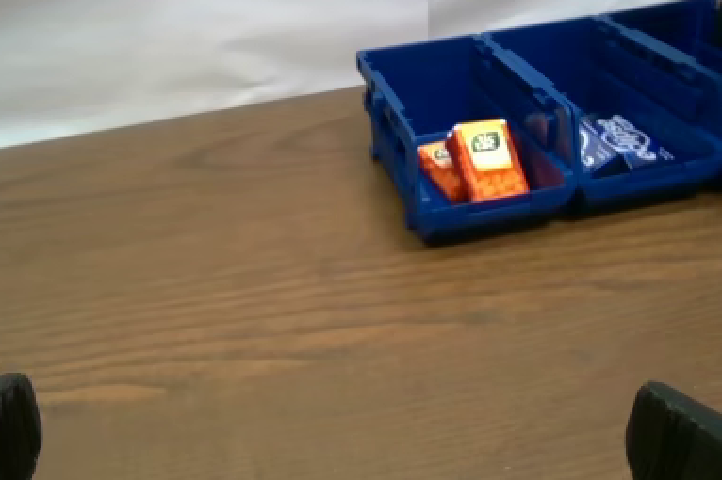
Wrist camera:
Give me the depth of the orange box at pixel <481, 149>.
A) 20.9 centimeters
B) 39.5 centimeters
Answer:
B
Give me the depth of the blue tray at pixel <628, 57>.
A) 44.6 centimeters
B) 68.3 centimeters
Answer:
A
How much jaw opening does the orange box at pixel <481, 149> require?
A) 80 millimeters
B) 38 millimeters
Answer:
B
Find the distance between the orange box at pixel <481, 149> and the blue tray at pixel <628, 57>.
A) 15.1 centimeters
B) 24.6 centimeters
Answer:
A
